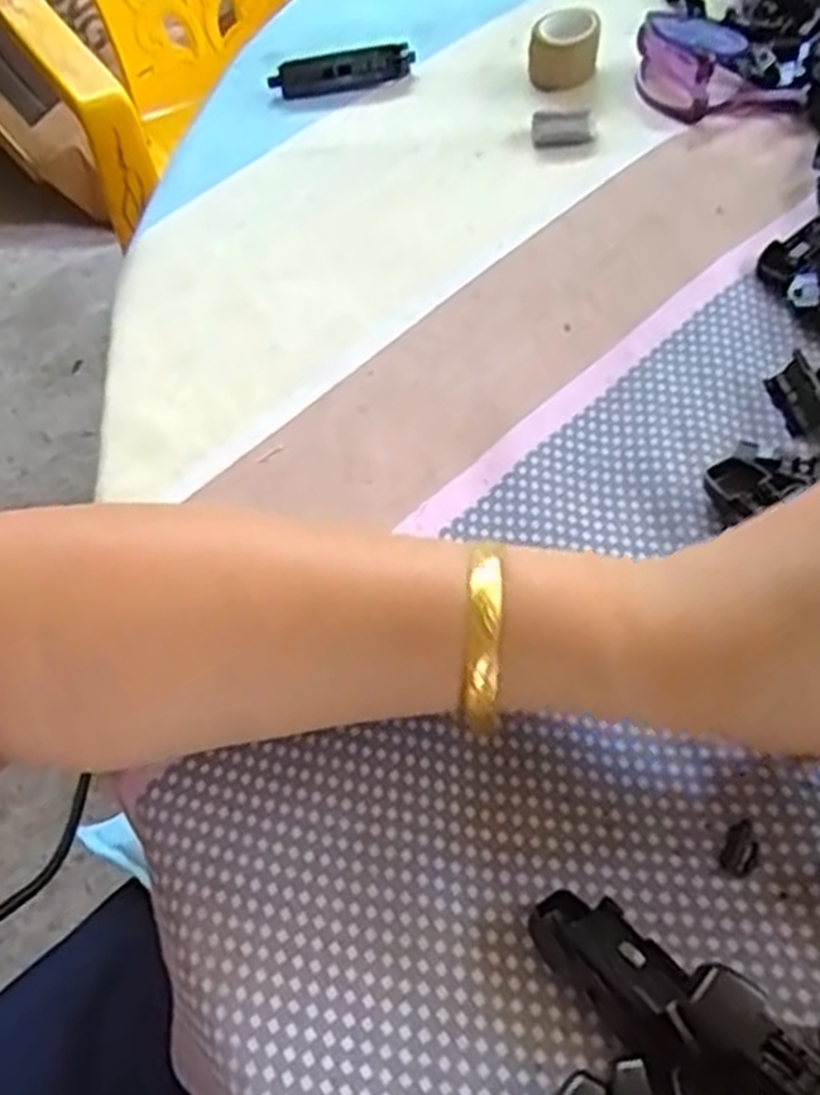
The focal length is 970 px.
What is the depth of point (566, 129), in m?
0.452
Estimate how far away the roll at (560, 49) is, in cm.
49.0
